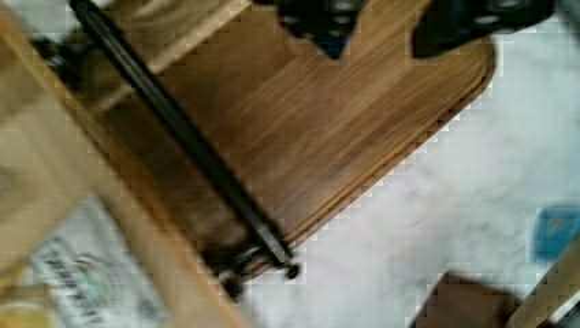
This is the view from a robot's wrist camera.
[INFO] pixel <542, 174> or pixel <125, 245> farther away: pixel <542, 174>
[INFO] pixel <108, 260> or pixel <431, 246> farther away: pixel <431, 246>
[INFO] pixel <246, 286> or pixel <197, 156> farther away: pixel <246, 286>
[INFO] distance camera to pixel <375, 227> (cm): 42.3
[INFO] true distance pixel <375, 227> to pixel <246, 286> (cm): 13.9
